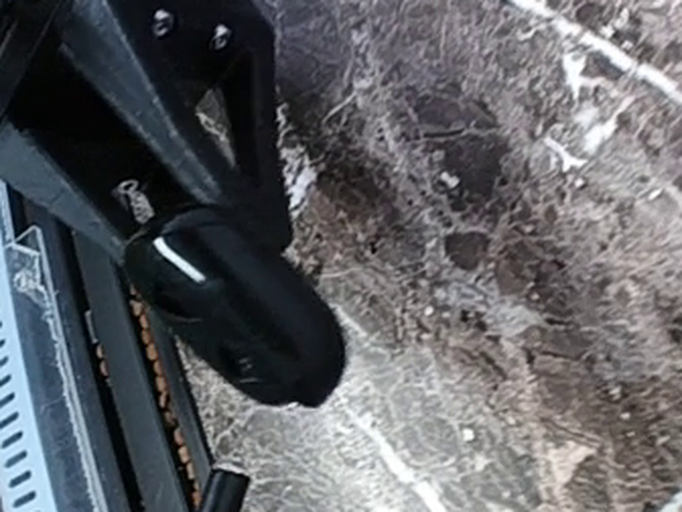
[INFO] nearest pick (the spot at (x=644, y=407), the spot at (x=398, y=338)): The spot at (x=644, y=407).
[INFO] depth of the spot at (x=638, y=86): 10 in.
[INFO] closest between the spot at (x=114, y=456) and the spot at (x=670, y=133): The spot at (x=670, y=133).
